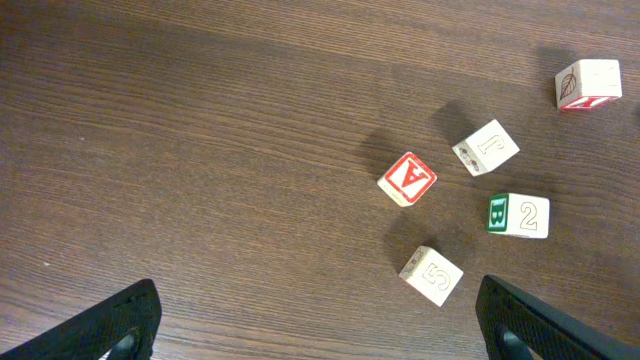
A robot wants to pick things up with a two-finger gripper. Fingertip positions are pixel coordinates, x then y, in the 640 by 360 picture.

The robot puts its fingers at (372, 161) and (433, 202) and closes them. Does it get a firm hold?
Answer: Yes

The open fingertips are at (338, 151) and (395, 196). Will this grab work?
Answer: No

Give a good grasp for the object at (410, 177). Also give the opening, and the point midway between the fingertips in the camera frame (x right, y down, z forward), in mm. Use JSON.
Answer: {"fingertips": [[379, 160], [426, 204]], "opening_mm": 52, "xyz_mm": [67, 1, 266]}

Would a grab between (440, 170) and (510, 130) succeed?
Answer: Yes

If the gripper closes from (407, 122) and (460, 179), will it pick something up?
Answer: No

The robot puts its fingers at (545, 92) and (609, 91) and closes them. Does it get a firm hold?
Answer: Yes

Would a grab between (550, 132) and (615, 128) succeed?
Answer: No

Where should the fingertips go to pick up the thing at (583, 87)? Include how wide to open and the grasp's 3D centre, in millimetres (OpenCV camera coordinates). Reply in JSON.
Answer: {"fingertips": [[547, 60], [602, 125]], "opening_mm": 72, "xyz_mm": [219, -77, 277]}

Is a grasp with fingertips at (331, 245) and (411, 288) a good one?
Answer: No

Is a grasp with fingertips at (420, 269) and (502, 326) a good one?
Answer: No

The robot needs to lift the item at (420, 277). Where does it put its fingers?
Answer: [[390, 250], [460, 293]]

